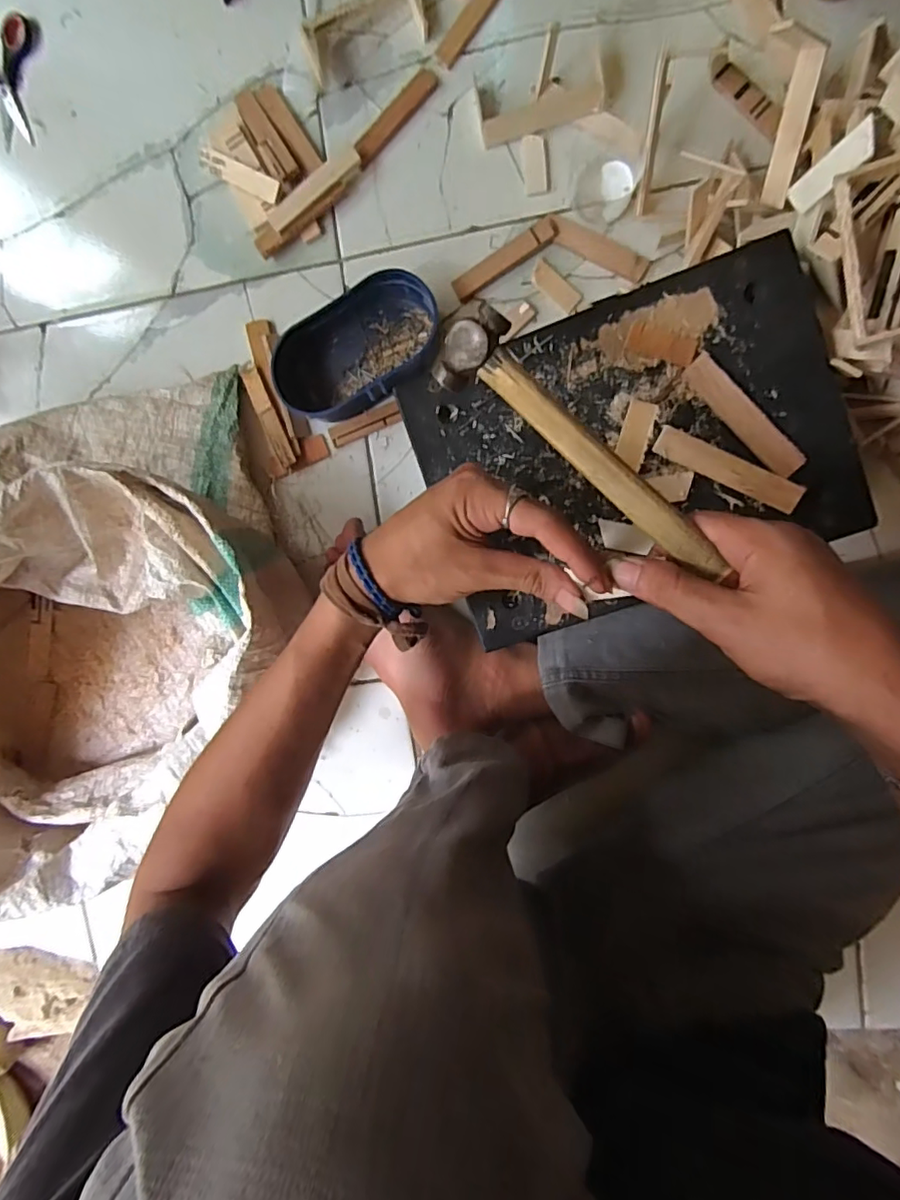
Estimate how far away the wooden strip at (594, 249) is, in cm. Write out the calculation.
Opposite edges: (552, 225), (646, 273)
Real size ≈ 9.3 cm
Size in pixels = sqrt((646 - 552)^2 + (273 - 225)^2) = 106 px
Focal length ≈ 570 px
Depth = focal length * real size / size in pixels = 570 * 9.3 / 106 = 50.0 cm
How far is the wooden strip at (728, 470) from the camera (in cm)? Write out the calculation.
Opposite edges: (657, 437), (798, 502)
Real size ≈ 10.4 cm
Size in pixels = sqrt((798 - 657)^2 + (502 - 437)^2) = 155 px
Depth = focal length * real size / size in pixels = 570 * 10.4 / 155 = 38.2 cm
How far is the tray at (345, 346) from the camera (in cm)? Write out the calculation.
Opposite edges: (281, 399), (435, 298)
Real size ≈ 16.8 cm
Size in pixels = sqrt((435 - 281)^2 + (399 - 298)^2) = 184 px
Depth = focal length * real size / size in pixels = 570 * 16.8 / 184 = 52.0 cm
